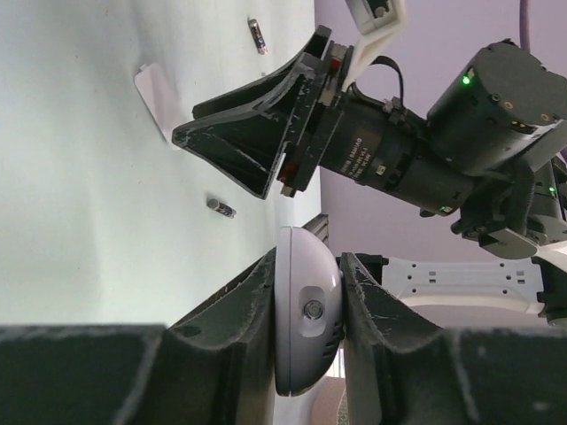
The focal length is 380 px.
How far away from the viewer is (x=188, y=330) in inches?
3.11

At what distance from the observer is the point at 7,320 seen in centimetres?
18.4

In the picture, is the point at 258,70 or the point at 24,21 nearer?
the point at 24,21

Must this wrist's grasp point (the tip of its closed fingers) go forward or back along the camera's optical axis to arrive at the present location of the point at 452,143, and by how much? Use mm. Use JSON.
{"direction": "forward", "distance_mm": 66}

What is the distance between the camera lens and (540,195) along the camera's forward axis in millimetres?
251

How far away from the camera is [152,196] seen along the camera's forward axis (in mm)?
283

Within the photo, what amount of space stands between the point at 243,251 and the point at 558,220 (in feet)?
1.00

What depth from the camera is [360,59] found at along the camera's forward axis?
21.4 centimetres

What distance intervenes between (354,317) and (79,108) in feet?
0.67

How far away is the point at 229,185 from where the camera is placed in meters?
0.40

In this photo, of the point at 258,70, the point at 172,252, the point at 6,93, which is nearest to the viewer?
the point at 6,93

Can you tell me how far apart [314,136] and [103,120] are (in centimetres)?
12.7

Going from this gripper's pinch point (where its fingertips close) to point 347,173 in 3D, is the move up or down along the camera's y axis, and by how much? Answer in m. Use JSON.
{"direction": "up", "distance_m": 0.046}

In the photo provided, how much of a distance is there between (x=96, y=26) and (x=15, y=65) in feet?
0.21

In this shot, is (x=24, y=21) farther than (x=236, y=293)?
Yes

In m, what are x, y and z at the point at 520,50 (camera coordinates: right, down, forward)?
(0.130, -0.089, 0.197)

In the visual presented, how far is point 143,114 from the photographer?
0.895 ft

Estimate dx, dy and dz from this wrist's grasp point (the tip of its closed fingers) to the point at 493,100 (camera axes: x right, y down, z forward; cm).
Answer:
(9.3, -7.5, 3.2)

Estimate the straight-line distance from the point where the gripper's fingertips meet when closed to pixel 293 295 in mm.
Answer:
50

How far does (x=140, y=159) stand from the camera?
270 millimetres

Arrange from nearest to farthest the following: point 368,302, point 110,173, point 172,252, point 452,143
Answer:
point 368,302 < point 452,143 < point 110,173 < point 172,252

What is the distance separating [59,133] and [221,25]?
229 mm

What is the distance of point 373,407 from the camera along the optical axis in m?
0.07

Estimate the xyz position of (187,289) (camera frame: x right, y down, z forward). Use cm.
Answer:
(-8.0, 6.4, 32.8)

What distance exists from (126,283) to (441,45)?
2.381 ft

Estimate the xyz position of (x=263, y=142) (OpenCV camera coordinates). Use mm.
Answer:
(-13, -46, 254)

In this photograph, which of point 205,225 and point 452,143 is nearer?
point 452,143
